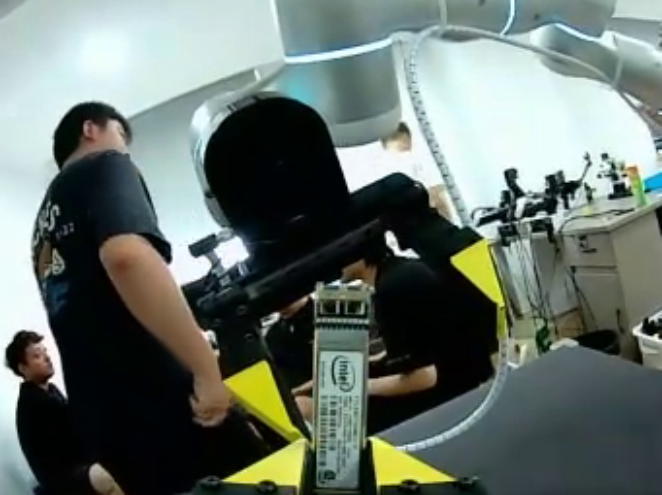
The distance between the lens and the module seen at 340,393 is 9.9 centimetres.
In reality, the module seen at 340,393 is 1.4 centimetres wide.
